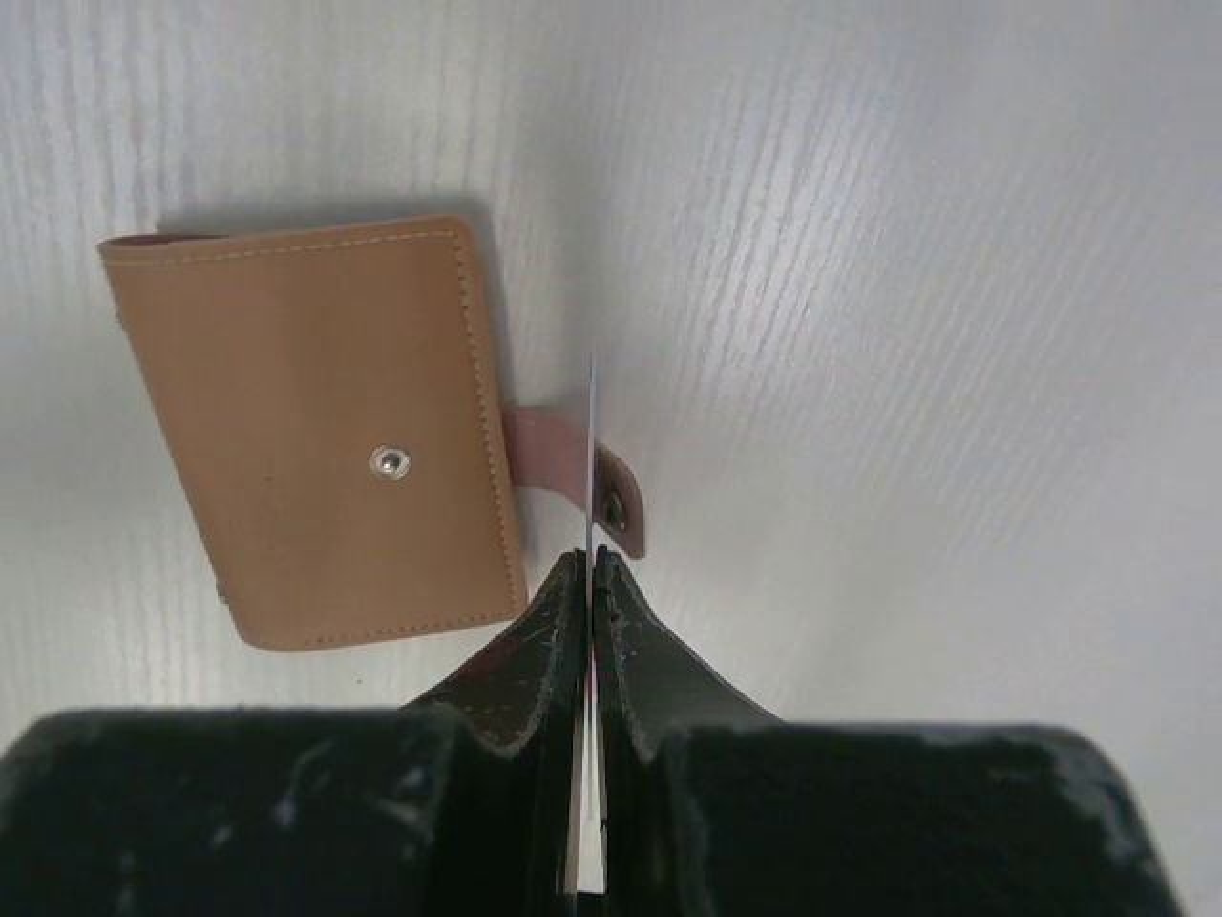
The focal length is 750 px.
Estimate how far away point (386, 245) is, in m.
0.148
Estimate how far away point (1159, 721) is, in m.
0.240
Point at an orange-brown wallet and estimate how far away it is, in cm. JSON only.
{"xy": [350, 453], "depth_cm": 16.9}
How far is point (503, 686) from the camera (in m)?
0.082
